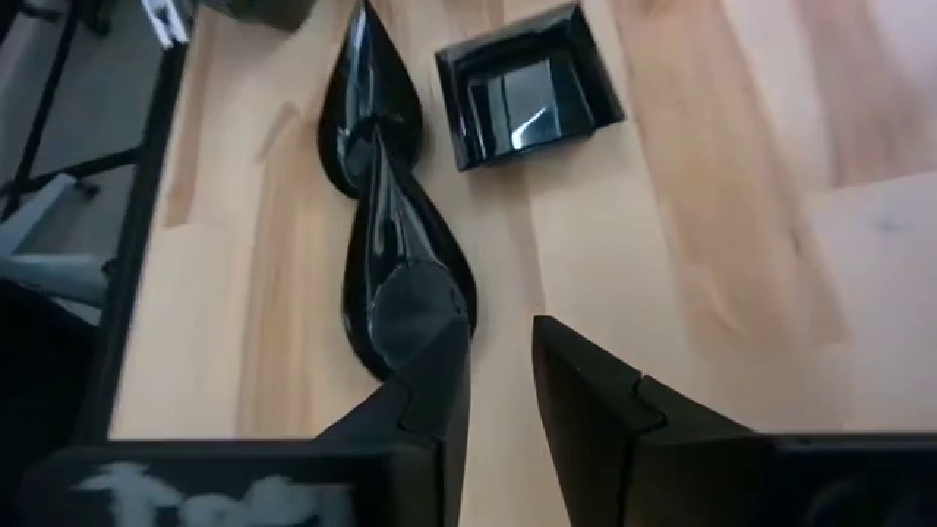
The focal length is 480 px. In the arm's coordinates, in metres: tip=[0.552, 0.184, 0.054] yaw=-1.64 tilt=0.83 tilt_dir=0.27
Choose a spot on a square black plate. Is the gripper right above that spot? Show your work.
Square black plate: pixel (530, 100)
Spot straight below the gripper: (554, 380)
Error right in the picture ≈ 0.001 m
Error up in the picture ≈ 0.104 m
Picture right, in the arm's axes = (cos(yaw), sin(yaw)) = (cos(-1.64), sin(-1.64)) = (-0.069, -0.998)
Picture up, in the arm's axes = (-sin(yaw), cos(yaw)) = (0.998, -0.069)
Move = error right × picture right + error up × picture up = 0.001 × (-0.069, -0.998) + 0.104 × (0.998, -0.069) = (0.104, -0.008) m
Goal = tip + move = (0.552, 0.184) + (0.104, -0.008) = (0.656, 0.176) m
Distance to move = √(0.104² + (-0.008)²) = 0.104 m
Lined up (within 0.02 m)? 0.104 ≥ 0.02, so no
